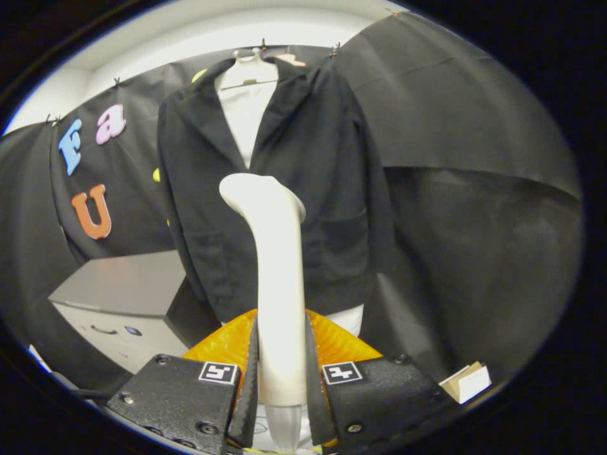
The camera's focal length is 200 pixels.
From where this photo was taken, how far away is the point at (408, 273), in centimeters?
Approximately 73.9 centimeters.
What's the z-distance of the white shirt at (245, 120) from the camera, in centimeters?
Approximately 29.9 centimeters.
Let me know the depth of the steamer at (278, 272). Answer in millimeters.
Approximately 122 millimeters.
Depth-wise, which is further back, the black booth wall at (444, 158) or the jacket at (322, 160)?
The black booth wall.
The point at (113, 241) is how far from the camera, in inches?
Approximately 26.8 inches.
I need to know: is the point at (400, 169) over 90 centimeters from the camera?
No.
